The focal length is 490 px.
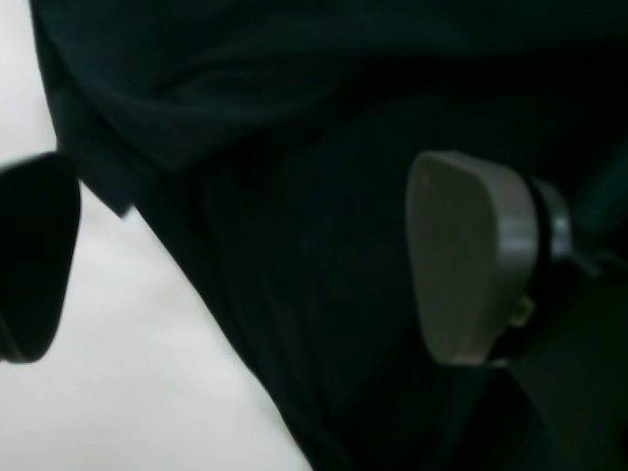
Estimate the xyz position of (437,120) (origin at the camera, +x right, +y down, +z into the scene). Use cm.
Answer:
(4.4, -4.2, 18.4)

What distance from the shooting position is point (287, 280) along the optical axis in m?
0.21

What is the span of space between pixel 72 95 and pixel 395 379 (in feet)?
0.61

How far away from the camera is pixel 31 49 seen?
0.21m

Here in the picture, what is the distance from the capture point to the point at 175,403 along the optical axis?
0.22 meters

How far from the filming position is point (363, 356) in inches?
8.06

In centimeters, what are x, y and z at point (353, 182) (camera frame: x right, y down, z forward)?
(1.5, -2.2, 20.2)

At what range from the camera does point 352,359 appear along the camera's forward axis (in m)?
0.20

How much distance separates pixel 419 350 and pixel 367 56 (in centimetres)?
11.7

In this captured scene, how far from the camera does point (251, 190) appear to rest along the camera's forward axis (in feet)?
0.68

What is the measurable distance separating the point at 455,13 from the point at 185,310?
164mm

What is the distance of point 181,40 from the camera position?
0.20 meters

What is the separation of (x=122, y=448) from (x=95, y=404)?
2.5 cm

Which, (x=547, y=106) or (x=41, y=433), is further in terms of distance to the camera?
(x=41, y=433)

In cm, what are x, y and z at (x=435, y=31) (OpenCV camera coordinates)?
(4.5, -7.7, 18.9)

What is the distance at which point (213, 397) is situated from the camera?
0.719 ft

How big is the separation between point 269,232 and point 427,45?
9.6 cm

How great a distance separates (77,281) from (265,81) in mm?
127

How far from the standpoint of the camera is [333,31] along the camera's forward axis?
191 mm
